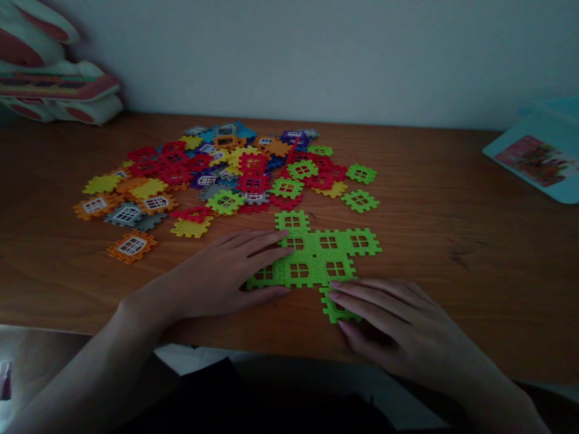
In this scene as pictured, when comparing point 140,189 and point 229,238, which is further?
point 140,189

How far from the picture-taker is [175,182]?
32.1 centimetres

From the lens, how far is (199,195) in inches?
12.16

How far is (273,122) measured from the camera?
20.82 inches

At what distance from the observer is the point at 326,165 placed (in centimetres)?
37.6

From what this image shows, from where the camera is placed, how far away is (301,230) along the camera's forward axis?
0.289 metres

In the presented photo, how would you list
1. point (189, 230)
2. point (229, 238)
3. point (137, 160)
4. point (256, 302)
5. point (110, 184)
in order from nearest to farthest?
point (256, 302) → point (229, 238) → point (189, 230) → point (110, 184) → point (137, 160)

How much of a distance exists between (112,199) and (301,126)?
490 millimetres

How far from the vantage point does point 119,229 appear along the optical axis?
26.3 cm

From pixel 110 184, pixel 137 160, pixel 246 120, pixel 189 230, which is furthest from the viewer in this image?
pixel 246 120

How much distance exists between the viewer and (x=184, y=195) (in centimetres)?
31.3

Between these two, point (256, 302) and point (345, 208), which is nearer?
point (256, 302)

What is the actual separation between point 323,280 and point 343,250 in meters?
0.061

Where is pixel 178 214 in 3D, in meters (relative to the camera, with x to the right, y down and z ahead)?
(-0.176, -0.005, 0.286)

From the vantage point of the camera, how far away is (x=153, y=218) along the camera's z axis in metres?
0.279

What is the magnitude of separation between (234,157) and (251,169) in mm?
51

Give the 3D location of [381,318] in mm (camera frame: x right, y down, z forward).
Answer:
(87, 128, 190)

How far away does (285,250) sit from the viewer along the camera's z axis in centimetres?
24.8

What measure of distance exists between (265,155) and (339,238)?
24.2 centimetres

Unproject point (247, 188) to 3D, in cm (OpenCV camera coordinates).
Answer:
(-7.4, -6.6, 31.9)

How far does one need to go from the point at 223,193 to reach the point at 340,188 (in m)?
0.206

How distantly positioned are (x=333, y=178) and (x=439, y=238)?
0.205 meters

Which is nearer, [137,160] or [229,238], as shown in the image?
[229,238]
